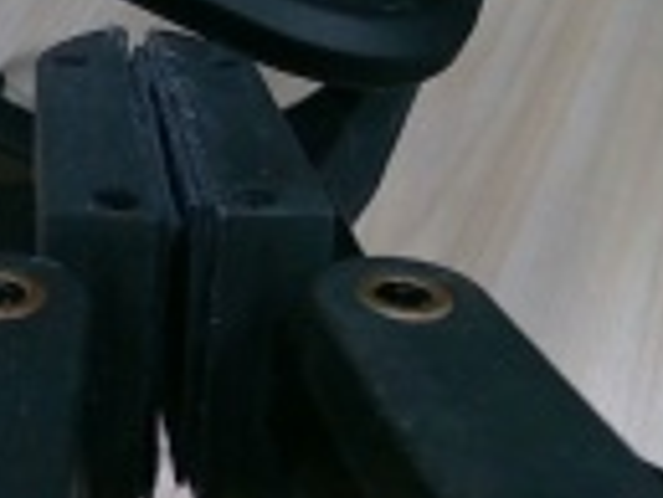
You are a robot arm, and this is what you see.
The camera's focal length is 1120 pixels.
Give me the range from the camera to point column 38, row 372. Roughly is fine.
0.07 m

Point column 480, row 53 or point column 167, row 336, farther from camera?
point column 480, row 53

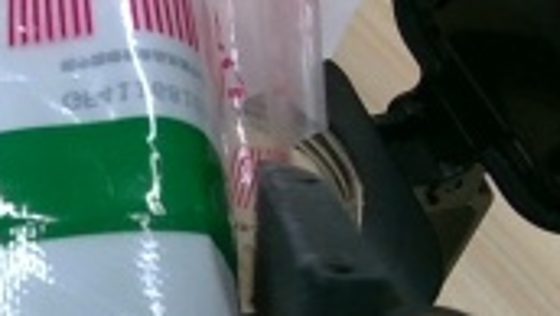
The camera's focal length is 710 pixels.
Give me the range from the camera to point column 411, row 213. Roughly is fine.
0.14 m

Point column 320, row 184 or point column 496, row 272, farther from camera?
point column 496, row 272

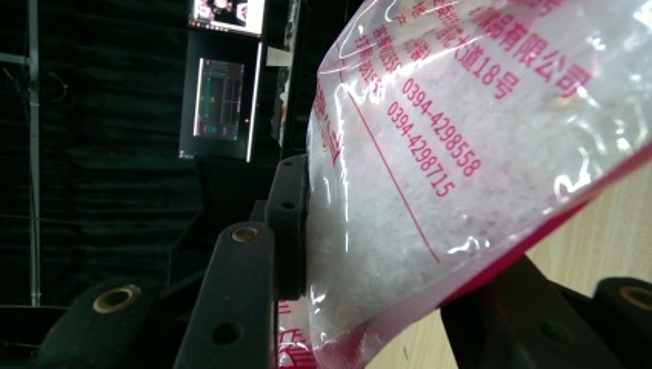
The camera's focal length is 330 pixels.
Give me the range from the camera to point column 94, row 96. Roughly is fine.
1.84 m

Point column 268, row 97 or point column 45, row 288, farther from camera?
point column 45, row 288

